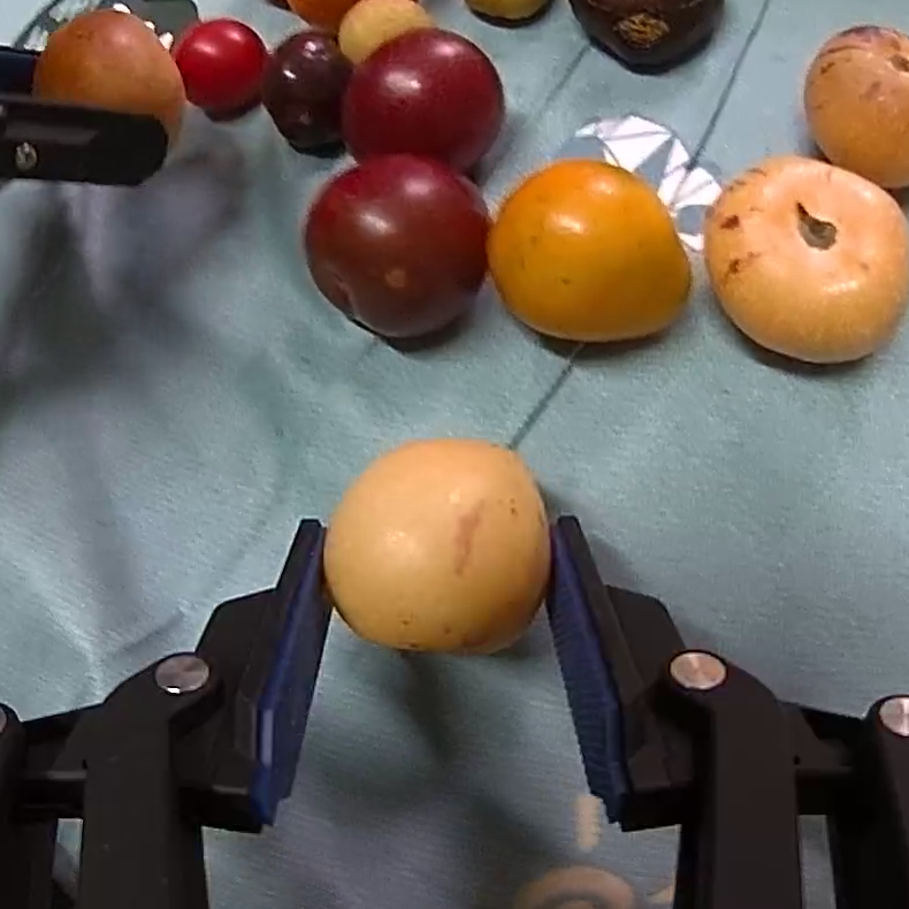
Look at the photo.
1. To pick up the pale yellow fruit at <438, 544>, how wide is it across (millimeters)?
approximately 34 mm
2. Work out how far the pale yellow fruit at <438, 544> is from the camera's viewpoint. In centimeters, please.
approximately 9.7 cm
